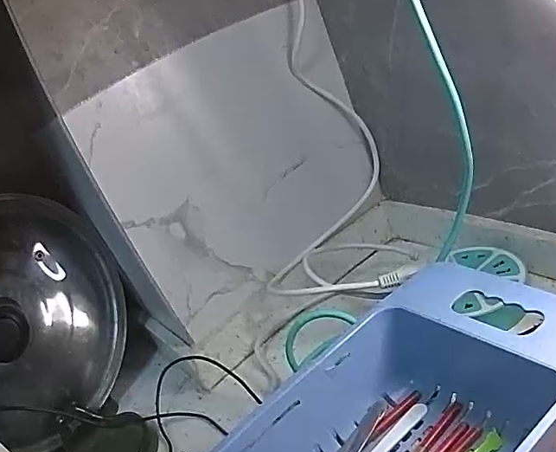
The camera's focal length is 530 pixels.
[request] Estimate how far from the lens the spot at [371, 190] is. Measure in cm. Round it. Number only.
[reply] 65
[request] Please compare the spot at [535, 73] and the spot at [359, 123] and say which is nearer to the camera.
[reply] spot at [535, 73]
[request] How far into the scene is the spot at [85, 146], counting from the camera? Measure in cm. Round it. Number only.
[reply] 46
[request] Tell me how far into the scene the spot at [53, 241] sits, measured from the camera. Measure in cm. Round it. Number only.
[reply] 61
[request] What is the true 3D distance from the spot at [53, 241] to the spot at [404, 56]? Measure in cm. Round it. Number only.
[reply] 44
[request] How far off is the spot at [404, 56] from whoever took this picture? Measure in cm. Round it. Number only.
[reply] 51
